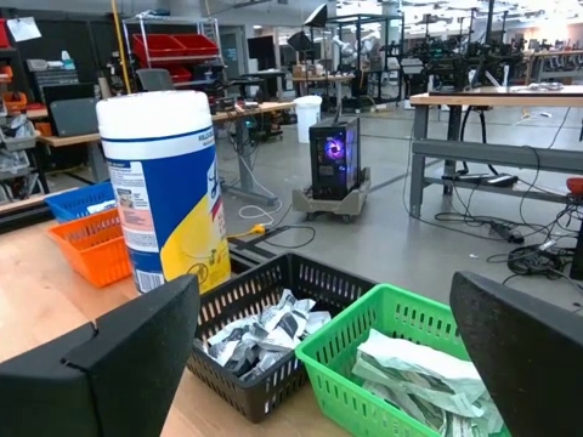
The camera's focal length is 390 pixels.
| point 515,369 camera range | 8.1 cm |
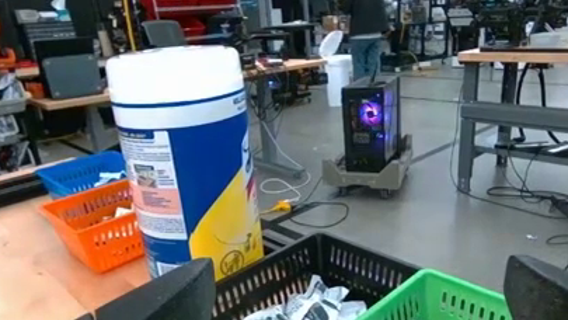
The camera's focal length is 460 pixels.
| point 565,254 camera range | 194.4 cm |
